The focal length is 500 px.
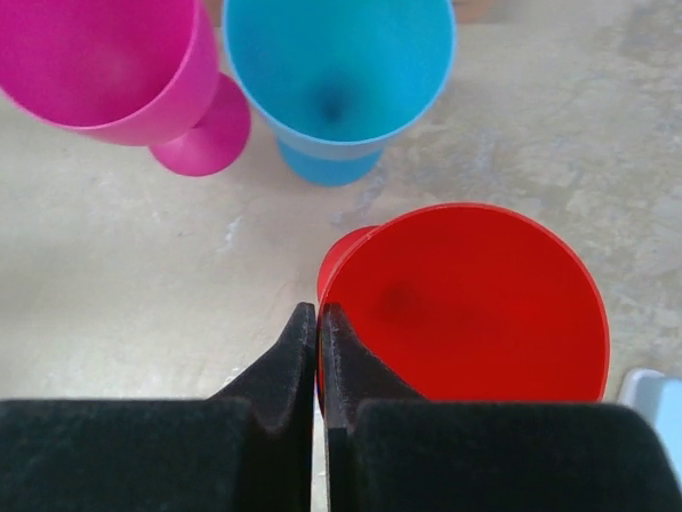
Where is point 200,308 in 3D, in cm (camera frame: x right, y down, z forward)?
(-9.8, 3.6, 34.2)

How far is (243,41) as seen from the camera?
18.9 centimetres

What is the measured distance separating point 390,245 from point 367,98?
0.14m

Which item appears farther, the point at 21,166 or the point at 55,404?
the point at 21,166

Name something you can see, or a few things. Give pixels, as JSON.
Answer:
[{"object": "red wine glass", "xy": [471, 305]}]

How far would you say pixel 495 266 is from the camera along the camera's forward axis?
155 mm

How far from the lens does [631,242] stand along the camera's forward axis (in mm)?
352

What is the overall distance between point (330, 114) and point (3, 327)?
27.0 centimetres

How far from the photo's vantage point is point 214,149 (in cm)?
33.7

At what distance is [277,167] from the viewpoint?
13.45 inches

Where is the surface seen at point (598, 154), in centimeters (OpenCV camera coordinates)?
(17.8, -7.0, 35.0)

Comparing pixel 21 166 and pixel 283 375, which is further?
pixel 21 166

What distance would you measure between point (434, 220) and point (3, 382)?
0.34 metres

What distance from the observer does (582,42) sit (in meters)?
0.35

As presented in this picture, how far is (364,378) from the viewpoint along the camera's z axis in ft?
0.29

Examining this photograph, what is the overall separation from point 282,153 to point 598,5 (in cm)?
24.1

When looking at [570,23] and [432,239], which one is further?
[570,23]

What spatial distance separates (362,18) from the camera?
0.23 metres
